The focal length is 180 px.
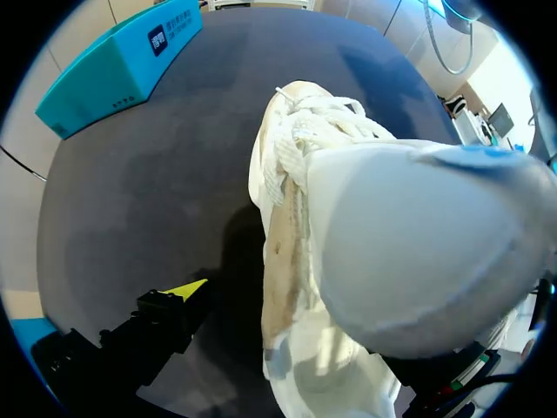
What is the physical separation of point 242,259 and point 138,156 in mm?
177

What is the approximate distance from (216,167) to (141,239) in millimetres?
108

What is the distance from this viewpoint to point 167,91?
19.9 cm

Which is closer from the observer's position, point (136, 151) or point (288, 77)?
point (136, 151)

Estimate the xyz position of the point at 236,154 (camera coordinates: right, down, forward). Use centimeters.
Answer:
(-4.1, -6.0, 17.7)

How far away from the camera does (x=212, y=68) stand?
0.708 ft

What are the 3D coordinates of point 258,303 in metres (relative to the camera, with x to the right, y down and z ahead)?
(-0.016, 0.078, 0.145)

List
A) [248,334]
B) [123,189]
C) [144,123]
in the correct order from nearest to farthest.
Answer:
[248,334]
[123,189]
[144,123]

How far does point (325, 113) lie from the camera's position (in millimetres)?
92

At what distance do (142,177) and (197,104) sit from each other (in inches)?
4.52

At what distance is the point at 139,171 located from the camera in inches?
6.50

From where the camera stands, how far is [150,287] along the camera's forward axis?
0.138 m

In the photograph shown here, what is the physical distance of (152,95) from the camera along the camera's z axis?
19.7 centimetres

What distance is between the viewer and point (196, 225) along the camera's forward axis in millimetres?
157

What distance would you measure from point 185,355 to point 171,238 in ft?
0.395

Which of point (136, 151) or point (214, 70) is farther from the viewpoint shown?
point (214, 70)

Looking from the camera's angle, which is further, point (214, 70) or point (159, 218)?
point (214, 70)

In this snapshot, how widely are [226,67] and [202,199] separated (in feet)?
0.743

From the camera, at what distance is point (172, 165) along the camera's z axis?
0.557 ft

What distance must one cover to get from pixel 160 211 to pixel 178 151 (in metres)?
0.069

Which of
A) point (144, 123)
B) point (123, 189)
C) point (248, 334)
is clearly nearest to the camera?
point (248, 334)

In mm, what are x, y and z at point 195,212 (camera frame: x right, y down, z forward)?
(-76, -1, 160)

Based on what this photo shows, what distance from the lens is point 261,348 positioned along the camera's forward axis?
13.4cm
